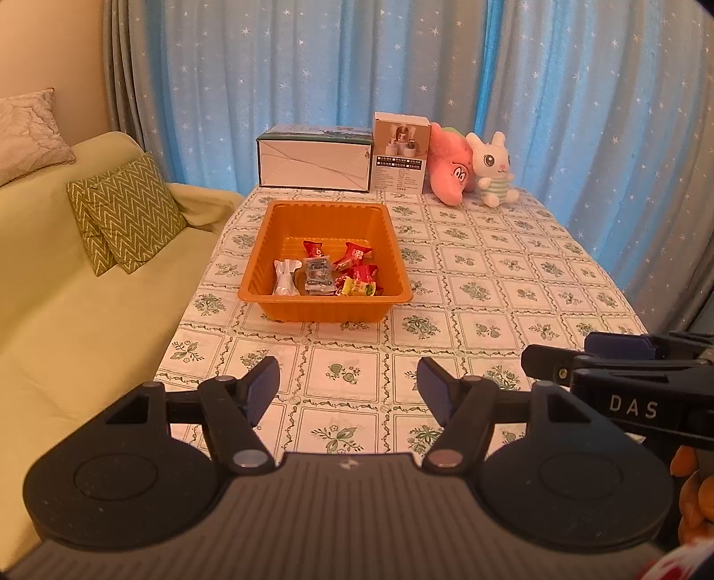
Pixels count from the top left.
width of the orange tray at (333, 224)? Maybe 216mm.
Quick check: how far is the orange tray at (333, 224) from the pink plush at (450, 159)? The distance is about 382mm.
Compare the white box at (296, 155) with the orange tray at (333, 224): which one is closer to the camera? Going with the orange tray.
